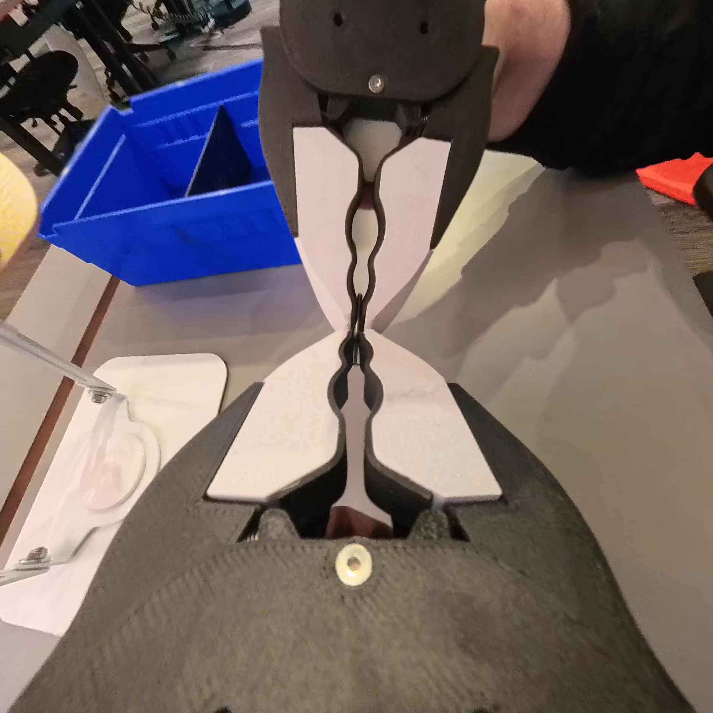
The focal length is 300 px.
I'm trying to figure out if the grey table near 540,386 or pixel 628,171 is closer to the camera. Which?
The grey table near 540,386
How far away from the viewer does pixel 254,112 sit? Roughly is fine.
About 360mm
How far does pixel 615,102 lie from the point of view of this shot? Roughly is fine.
About 207mm
